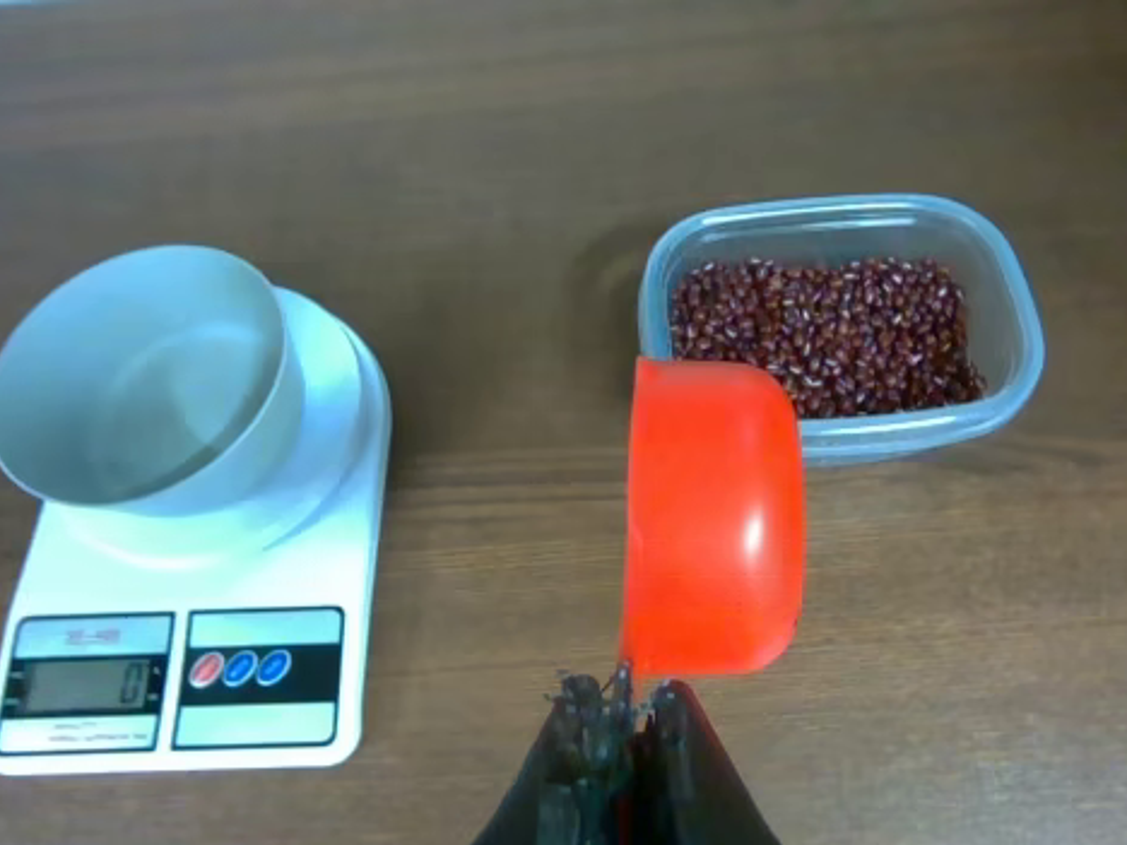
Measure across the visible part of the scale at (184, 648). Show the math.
Physical span ≈ 15.6 cm
Opposite edges: (40, 521), (375, 555)
Apparent span = √((375 − 40)² + (555 − 521)²) = 337 px
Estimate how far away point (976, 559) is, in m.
0.35
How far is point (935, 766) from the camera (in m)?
0.32
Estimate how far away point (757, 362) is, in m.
0.33
